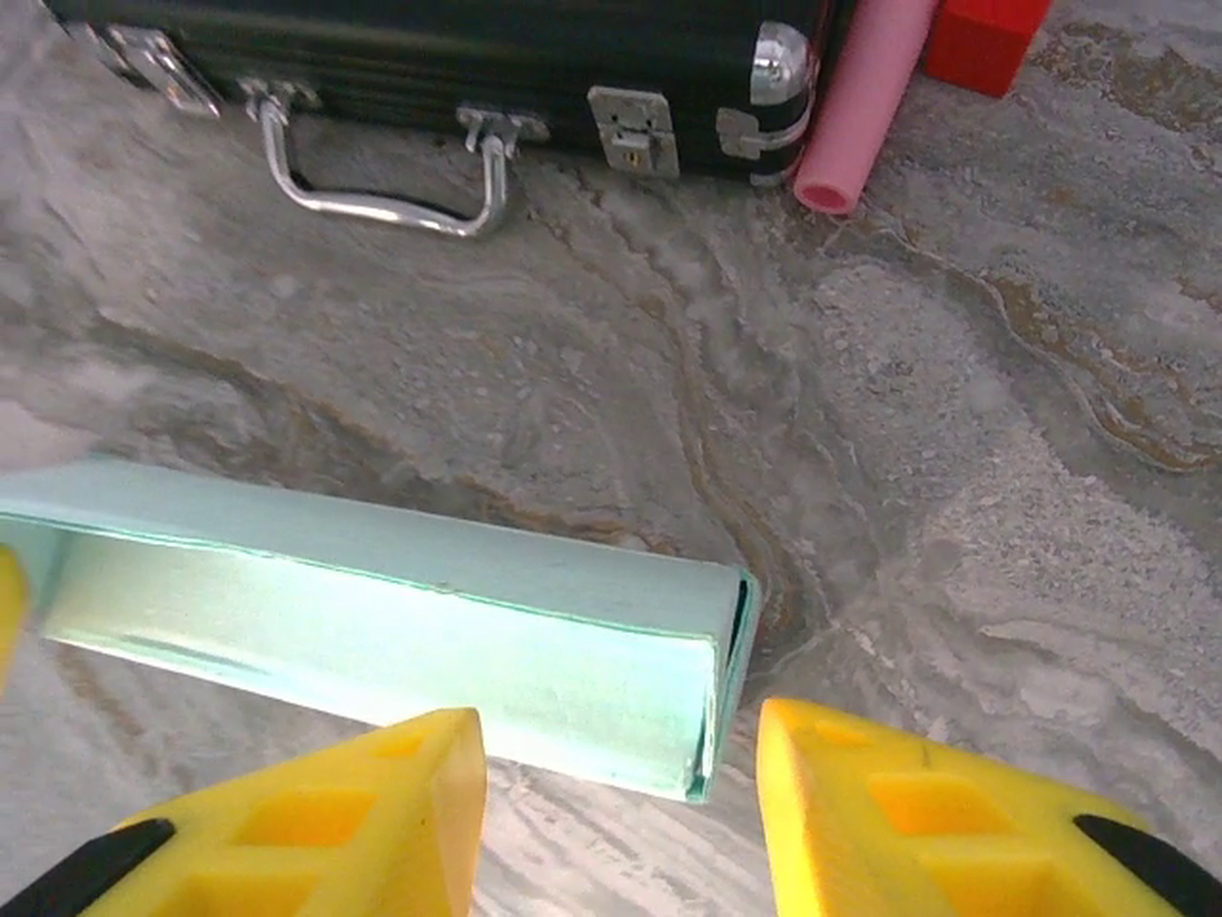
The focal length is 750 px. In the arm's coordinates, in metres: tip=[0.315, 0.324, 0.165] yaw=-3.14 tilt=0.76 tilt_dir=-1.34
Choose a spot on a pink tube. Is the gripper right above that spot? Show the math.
Pink tube: pixel (888, 29)
Spot straight below the gripper: (673, 723)
Error right in the image ≈ 0.071 m
Error up in the image ≈ 0.212 m
Image right, in the arm's axes = (cos(yaw), sin(yaw)) = (cos(-3.14), sin(-3.14)) = (-1.000, -0.002)
Image up, in the arm's axes = (-sin(yaw), cos(yaw)) = (0.002, -1.000)
Move = error right · image right + error up · image up = 0.071 · (-1.000, -0.002) + 0.212 · (0.002, -1.000) = (-0.071, -0.212) m
Target = tip + move = (0.315, 0.324) + (-0.071, -0.212) = (0.244, 0.112) m
Distance to move = √((-0.071)² + (-0.212)²) = 0.224 m
Lined up (within 0.02 m)? 0.224 ≥ 0.02, so no
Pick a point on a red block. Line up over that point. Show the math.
Red block: pixel (978, 37)
Spot straight below the gripper: (673, 723)
Error right in the image ≈ 0.099 m
Error up in the image ≈ 0.208 m
Image right, in the arm's axes = (cos(yaw), sin(yaw)) = (cos(-3.14), sin(-3.14)) = (-1.000, -0.002)
Image up, in the arm's axes = (-sin(yaw), cos(yaw)) = (0.002, -1.000)
Move = error right · image right + error up · image up = 0.099 · (-1.000, -0.002) + 0.208 · (0.002, -1.000) = (-0.099, -0.208) m
Target = tip + move = (0.315, 0.324) + (-0.099, -0.208) = (0.216, 0.116) m
Distance to move = √((-0.099)² + (-0.208)²) = 0.230 m
Lined up before moving (within 0.02 m)? 0.230 ≥ 0.02, so no
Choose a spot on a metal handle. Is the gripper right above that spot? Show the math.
Metal handle: pixel (493, 132)
Spot straight below the gripper: (673, 723)
Error right in the image ≈ -0.064 m
Error up in the image ≈ 0.192 m
Image right, in the arm's axes = (cos(yaw), sin(yaw)) = (cos(-3.14), sin(-3.14)) = (-1.000, -0.002)
Image up, in the arm's axes = (-sin(yaw), cos(yaw)) = (0.002, -1.000)
Move = error right · image right + error up · image up = -0.064 · (-1.000, -0.002) + 0.192 · (0.002, -1.000) = (0.064, -0.192) m
Target = tip + move = (0.315, 0.324) + (0.064, -0.192) = (0.379, 0.132) m
Distance to move = √(0.064² + (-0.192)²) = 0.202 m
Lined up (within 0.02 m)? 0.202 ≥ 0.02, so no
